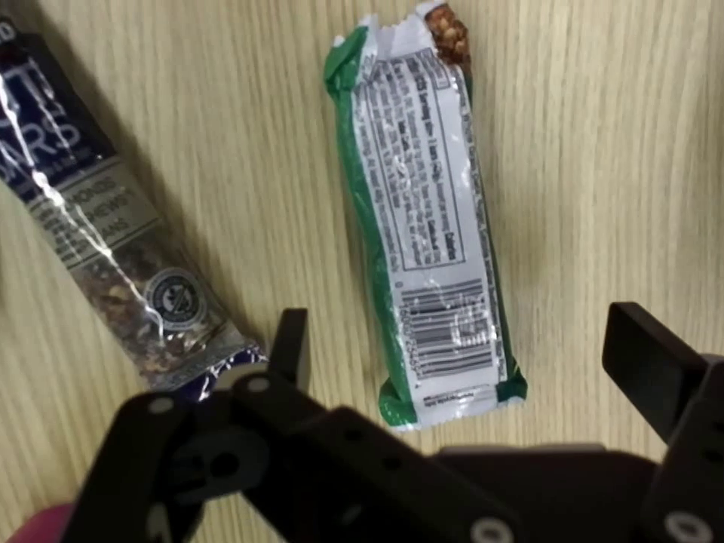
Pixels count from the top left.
Q: In terms of depth, which comes first from the camera: the dark blue nut bar at 63,188 or the surface at 24,347?
A: the dark blue nut bar at 63,188
Q: Of the two, the surface at 219,187 and the surface at 126,425, which is closest to the camera?
A: the surface at 126,425
Q: From the camera's point of view, is the surface at 312,305 more than 100 mm away?
A: yes
Q: What's the range from the camera to the surface at 234,393?
A: 109 mm
Q: How far back from the lens is the surface at 507,354?
A: 181 mm
Q: Measure how far the surface at 126,425 and the surface at 41,378 are from each other.
A: 129 mm
Q: What distance is the surface at 41,378 from the camera at?
A: 203 mm
